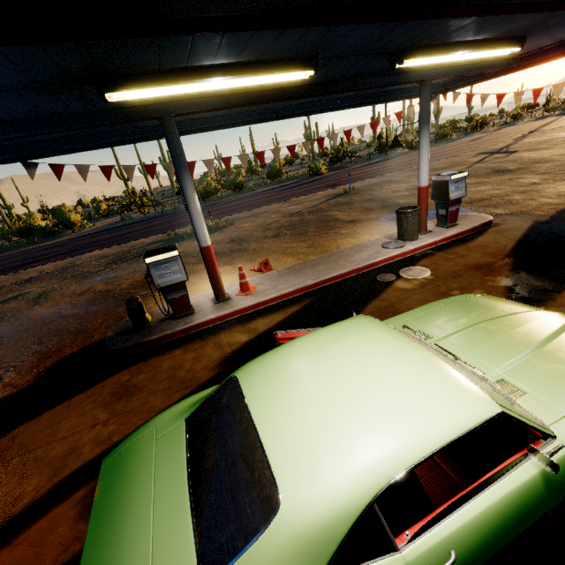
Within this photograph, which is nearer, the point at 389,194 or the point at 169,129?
the point at 169,129

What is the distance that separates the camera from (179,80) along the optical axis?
3.68 metres

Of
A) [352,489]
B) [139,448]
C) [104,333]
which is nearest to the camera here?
[352,489]

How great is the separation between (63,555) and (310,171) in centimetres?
3148

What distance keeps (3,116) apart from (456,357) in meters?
6.66

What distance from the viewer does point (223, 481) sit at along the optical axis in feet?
5.97

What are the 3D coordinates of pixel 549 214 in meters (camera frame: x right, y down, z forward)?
(8.21, -2.10, 8.68)

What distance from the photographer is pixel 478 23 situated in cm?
416

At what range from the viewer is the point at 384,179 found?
717 inches

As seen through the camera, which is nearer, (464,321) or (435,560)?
(435,560)

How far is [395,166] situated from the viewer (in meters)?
22.2

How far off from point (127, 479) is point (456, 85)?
13.0 metres

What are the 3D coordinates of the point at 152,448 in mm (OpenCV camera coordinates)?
(-1113, 1414, 2414)

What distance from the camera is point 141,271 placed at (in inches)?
412

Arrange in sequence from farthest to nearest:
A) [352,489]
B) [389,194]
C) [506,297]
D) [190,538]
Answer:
1. [389,194]
2. [506,297]
3. [190,538]
4. [352,489]

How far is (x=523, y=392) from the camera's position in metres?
2.32

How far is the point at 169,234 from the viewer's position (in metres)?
14.5

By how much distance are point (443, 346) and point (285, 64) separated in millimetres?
4268

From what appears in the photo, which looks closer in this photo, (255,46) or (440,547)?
(440,547)

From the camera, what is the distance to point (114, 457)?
2523 mm

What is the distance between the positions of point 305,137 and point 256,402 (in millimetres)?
59843

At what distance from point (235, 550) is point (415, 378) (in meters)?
1.52

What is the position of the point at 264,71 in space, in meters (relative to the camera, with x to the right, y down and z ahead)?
(-0.26, -3.00, 4.02)
